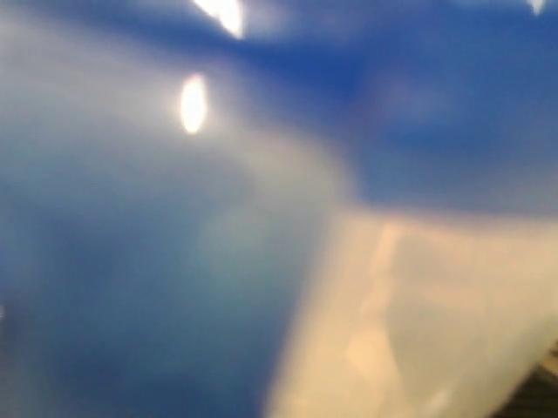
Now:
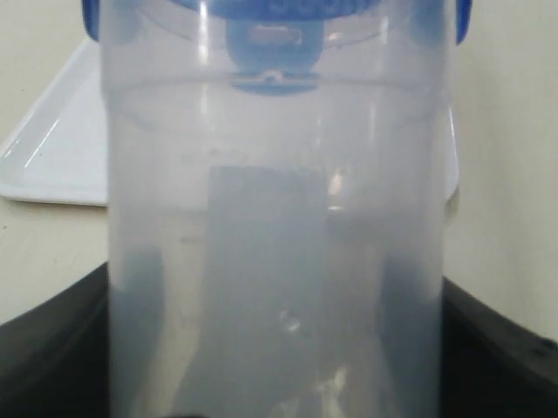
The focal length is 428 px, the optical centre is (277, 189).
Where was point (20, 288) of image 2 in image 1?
out of view
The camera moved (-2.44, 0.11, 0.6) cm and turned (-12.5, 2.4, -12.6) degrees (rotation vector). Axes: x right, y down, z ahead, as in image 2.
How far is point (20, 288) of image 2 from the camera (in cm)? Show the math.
In image 1: out of view, so can't triangulate
Depth: about 20.1 cm
